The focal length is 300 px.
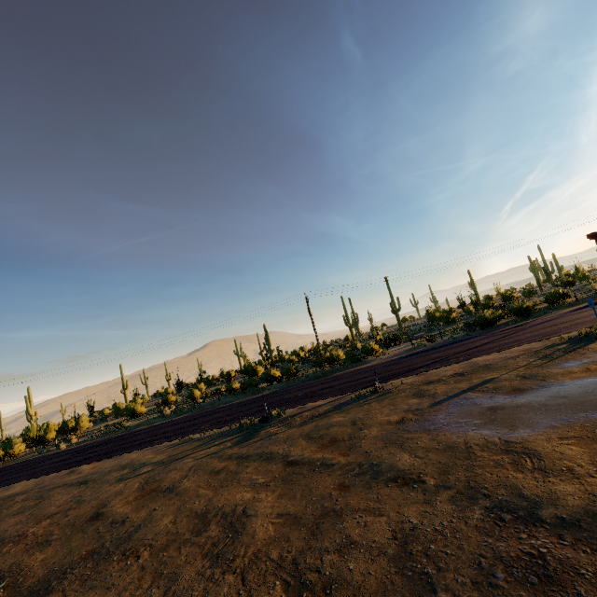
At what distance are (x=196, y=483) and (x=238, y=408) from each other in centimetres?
1241

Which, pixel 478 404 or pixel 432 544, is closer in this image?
pixel 432 544

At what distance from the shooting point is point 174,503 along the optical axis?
32.1 feet

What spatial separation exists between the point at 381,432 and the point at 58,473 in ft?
66.6

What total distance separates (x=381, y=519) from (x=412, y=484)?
4.50 ft

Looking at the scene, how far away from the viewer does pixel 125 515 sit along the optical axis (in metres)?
9.85

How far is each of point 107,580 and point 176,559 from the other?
162cm

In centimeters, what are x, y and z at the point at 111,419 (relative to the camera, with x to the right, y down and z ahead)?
(-2845, 1838, 4541)

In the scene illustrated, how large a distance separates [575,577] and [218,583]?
5.74m

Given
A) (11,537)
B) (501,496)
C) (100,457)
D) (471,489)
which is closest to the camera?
(501,496)

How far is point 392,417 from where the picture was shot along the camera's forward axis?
1188cm

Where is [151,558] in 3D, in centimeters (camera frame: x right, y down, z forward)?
(-352, 623, 716)

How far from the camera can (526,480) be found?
6.08 metres

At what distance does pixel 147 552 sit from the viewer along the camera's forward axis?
7.42 metres

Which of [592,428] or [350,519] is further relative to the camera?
[592,428]

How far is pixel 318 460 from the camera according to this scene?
9.88 meters

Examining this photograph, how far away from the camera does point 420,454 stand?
839cm

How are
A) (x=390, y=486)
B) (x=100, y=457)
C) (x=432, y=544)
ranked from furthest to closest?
1. (x=100, y=457)
2. (x=390, y=486)
3. (x=432, y=544)

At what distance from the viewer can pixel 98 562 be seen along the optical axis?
7.61 metres

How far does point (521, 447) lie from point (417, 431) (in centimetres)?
316

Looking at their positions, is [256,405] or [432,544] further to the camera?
[256,405]

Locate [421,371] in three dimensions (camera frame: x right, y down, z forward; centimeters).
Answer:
(727, 434, 1770)

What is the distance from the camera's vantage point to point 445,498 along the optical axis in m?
6.27
